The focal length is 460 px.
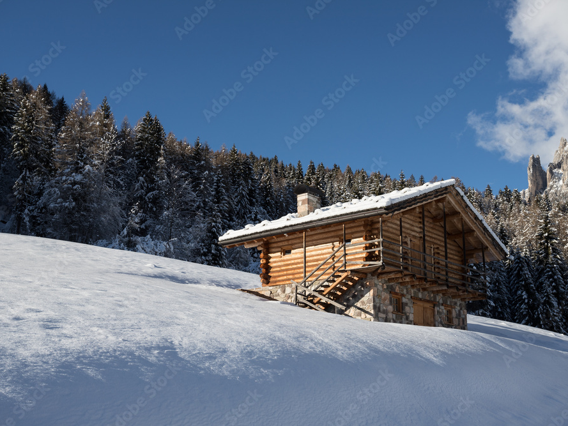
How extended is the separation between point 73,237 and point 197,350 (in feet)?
118

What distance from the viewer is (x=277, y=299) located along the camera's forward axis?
66.3 ft

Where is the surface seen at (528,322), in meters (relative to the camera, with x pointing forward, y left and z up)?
(43.30, -22.68, -10.19)

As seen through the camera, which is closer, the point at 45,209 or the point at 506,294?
the point at 45,209

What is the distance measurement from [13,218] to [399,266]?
37602 millimetres

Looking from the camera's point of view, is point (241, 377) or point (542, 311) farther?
point (542, 311)

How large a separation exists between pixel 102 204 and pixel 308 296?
27787 mm

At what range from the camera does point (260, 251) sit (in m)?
22.4

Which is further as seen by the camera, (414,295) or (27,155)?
(27,155)

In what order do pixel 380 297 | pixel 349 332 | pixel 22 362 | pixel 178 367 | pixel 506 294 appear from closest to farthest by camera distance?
pixel 22 362 → pixel 178 367 → pixel 349 332 → pixel 380 297 → pixel 506 294

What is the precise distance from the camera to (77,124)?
42293 mm

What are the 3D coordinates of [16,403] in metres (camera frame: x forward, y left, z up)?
(4.92, 2.86, -2.04)

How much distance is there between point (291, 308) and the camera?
14755 mm

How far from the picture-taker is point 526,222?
58257 mm

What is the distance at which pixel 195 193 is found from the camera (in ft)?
168

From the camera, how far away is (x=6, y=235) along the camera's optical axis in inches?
791

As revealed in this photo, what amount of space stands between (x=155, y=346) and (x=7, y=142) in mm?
52443

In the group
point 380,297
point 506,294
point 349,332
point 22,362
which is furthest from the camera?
point 506,294

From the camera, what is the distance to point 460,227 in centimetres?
2299

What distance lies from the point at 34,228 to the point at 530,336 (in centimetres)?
3939

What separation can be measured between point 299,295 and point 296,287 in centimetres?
56

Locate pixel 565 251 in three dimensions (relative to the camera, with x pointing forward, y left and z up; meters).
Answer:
(50.70, -30.47, -4.23)

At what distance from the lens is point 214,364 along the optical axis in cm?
714
